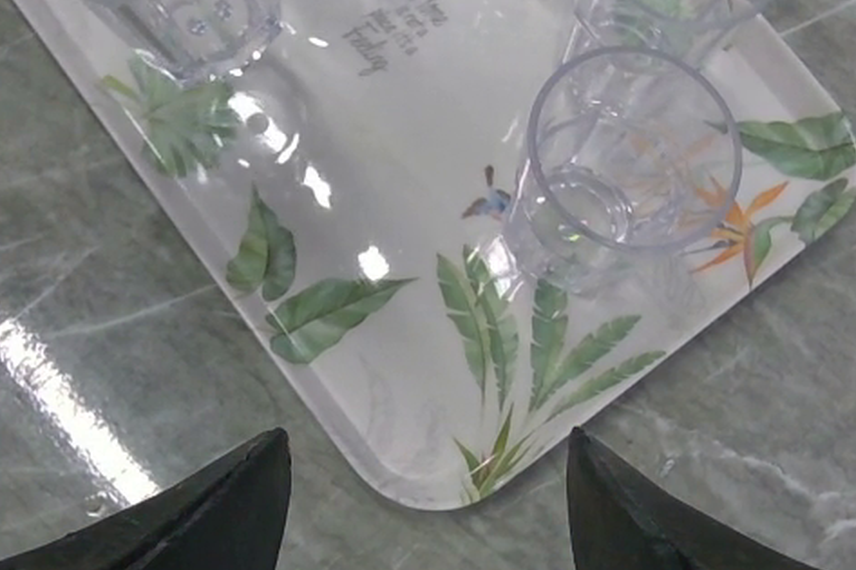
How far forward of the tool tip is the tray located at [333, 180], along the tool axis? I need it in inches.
8.1 inches
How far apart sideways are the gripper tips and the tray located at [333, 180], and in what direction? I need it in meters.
left 0.053 meters
